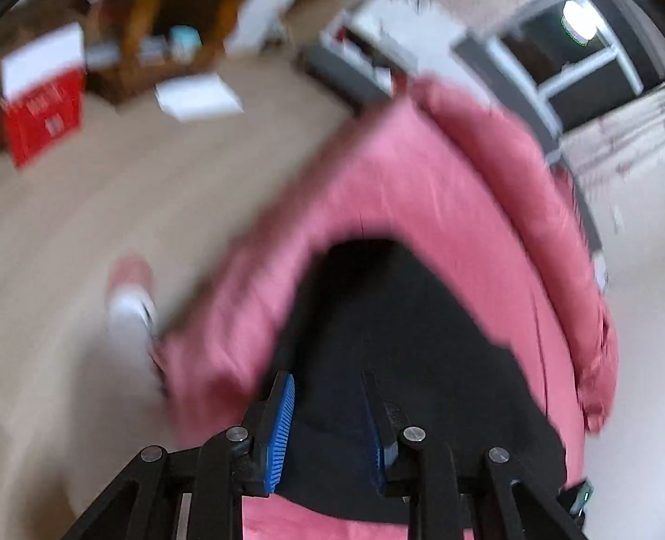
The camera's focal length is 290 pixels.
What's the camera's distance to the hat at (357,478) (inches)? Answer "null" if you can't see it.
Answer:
null
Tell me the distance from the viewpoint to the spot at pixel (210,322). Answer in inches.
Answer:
around 7.9 inches
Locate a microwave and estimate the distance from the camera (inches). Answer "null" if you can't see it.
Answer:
null
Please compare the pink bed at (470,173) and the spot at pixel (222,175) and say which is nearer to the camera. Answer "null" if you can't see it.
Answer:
the pink bed at (470,173)
